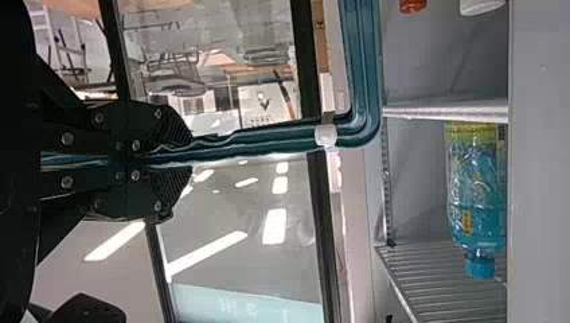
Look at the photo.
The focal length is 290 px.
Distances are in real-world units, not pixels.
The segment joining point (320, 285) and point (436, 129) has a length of 41.9 cm.
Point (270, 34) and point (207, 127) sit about 27.3 cm from each other.
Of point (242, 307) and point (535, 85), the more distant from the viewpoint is point (242, 307).
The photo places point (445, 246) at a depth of 58.5 cm.
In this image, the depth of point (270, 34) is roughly 65.8 cm.
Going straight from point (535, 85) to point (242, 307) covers 80.9 cm.
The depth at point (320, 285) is 66.1 cm.
